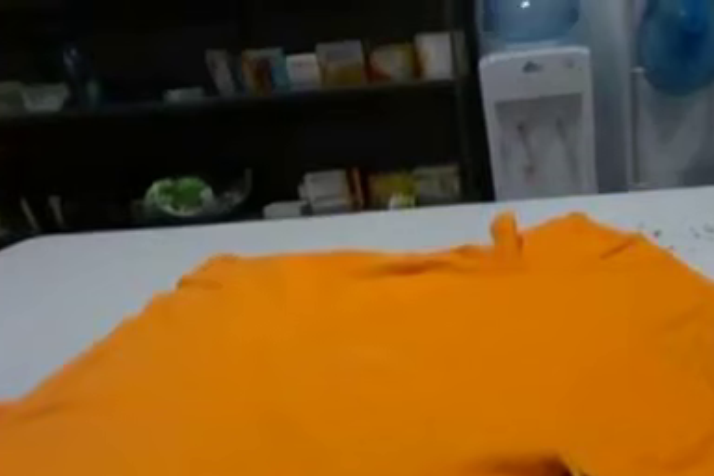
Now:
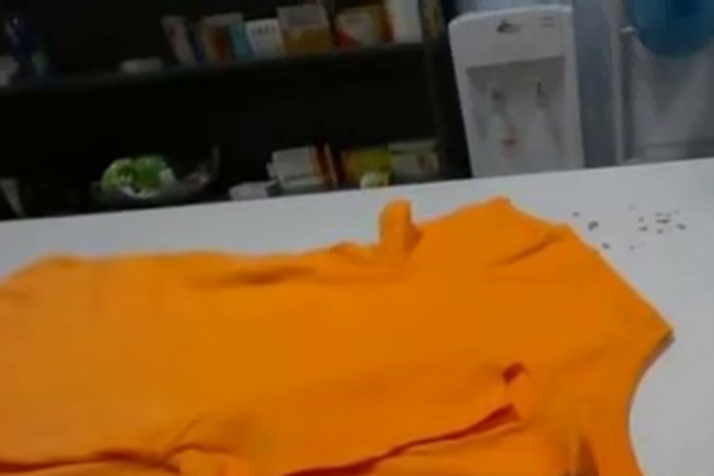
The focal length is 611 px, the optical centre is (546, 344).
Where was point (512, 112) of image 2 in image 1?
[533, 142]
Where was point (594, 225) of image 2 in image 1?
[658, 233]
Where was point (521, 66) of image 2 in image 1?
[544, 101]
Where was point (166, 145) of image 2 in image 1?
[202, 168]
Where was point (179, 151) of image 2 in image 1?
[212, 173]
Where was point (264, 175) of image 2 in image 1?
[295, 196]
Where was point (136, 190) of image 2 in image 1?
[176, 208]
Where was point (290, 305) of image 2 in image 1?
[439, 289]
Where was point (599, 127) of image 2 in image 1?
[611, 156]
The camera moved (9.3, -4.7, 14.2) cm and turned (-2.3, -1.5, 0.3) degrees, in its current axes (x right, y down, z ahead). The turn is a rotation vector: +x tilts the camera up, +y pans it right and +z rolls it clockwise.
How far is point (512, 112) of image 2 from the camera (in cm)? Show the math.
Match in image 1: (533, 142)
Lens distortion: small
Without the rotation = (533, 142) rotated by (2.3, 1.5, -0.3) degrees = (548, 114)
Shift in x = 548 - 512 = 36 px
Pixels from centre = 548 - 546 = 2 px
Depth = (focal length · move right - pixels from centre · move ahead) / shift = (611 · 9.3 - 2 · 14.2) / 36 = (5682.3 - 28.4) / 36 = 5653.9 / 36 = 157.1 cm
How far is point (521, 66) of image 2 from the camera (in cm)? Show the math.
Match in image 1: (544, 101)
Lens distortion: small
Without the rotation = (544, 101) rotated by (2.3, 1.5, -0.3) degrees = (559, 72)
Shift in x = 559 - 521 = 38 px
Pixels from centre = 559 - 546 = 13 px
Depth = (focal length · move right - pixels from centre · move ahead) / shift = (611 · 9.3 - 13 · 14.2) / 38 = (5682.3 - 184.6) / 38 = 5497.7 / 38 = 144.7 cm
